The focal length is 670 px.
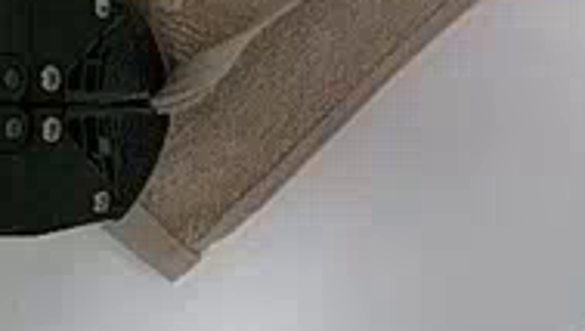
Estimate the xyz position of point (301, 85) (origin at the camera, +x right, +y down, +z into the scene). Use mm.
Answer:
(4, -32, 269)

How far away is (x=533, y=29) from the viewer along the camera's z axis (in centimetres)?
29.2

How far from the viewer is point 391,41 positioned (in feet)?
0.897

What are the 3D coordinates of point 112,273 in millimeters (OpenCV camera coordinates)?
(-66, 40, 272)

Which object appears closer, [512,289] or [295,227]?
[295,227]

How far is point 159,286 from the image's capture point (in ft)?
0.917

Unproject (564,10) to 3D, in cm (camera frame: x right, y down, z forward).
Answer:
(12.7, -7.2, 29.4)

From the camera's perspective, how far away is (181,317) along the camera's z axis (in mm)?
286

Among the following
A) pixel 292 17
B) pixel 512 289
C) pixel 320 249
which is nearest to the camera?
pixel 292 17

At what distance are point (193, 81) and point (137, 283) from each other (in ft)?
0.302

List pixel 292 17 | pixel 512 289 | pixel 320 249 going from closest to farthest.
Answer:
pixel 292 17 → pixel 320 249 → pixel 512 289

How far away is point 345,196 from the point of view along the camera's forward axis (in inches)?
11.45

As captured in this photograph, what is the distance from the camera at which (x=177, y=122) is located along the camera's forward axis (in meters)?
0.258

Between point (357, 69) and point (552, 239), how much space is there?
5.74 inches

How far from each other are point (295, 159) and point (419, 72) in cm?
6.4

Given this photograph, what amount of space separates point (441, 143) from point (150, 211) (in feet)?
0.412

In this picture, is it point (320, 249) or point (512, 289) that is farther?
point (512, 289)

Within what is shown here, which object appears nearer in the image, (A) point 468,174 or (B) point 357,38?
(B) point 357,38

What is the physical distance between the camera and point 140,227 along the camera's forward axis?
268mm

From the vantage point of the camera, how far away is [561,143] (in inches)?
12.51

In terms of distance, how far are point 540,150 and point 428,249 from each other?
0.239 feet

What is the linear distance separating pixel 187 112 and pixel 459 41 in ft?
0.389

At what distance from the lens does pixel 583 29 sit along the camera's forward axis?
30.0 centimetres
